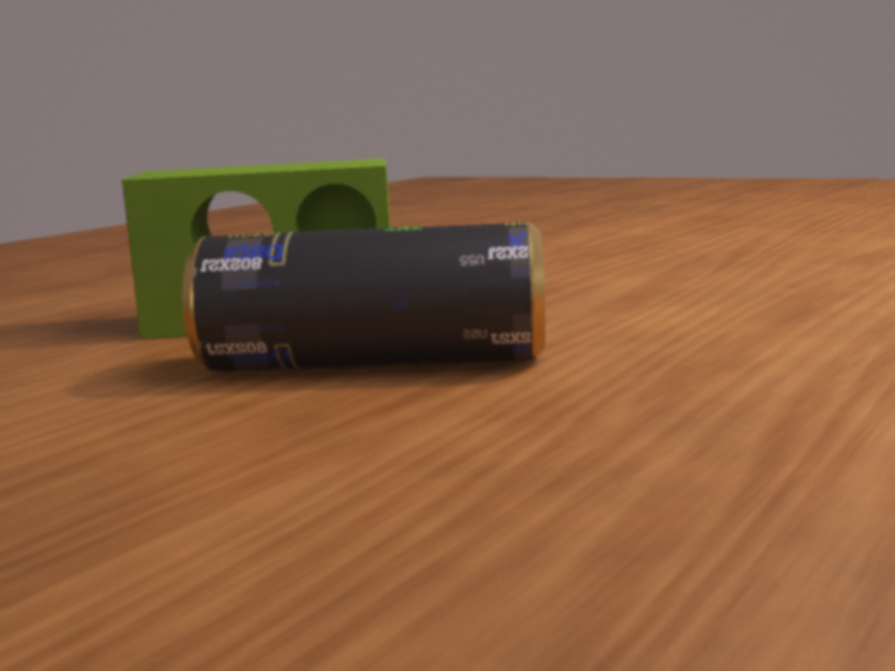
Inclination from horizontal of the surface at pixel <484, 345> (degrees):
52
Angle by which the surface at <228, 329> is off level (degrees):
79
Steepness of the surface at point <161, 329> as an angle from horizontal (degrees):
90
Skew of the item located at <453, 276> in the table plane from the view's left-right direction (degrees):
2
